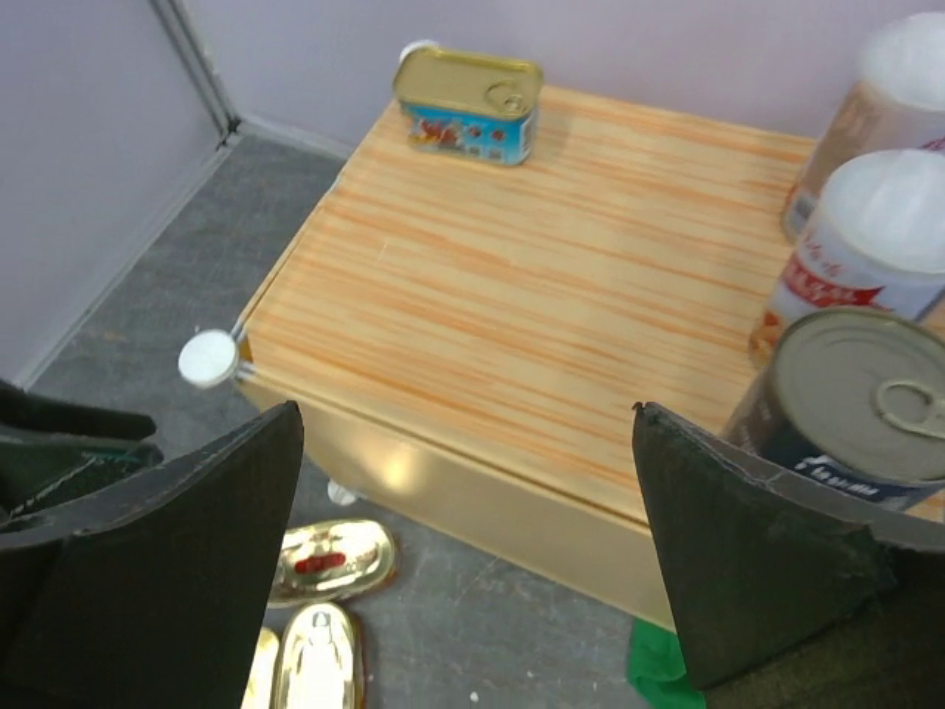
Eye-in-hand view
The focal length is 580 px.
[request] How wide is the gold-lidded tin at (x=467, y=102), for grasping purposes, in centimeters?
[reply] roughly 7 centimeters
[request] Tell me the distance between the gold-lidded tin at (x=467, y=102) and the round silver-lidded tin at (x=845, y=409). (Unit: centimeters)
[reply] roughly 29 centimeters
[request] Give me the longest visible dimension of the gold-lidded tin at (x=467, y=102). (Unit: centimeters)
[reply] roughly 10 centimeters
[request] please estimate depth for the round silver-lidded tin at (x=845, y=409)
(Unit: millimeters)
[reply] roughly 203 millimeters
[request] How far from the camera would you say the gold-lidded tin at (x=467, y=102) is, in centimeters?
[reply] roughly 38 centimeters
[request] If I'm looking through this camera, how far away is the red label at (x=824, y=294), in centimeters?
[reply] roughly 26 centimeters
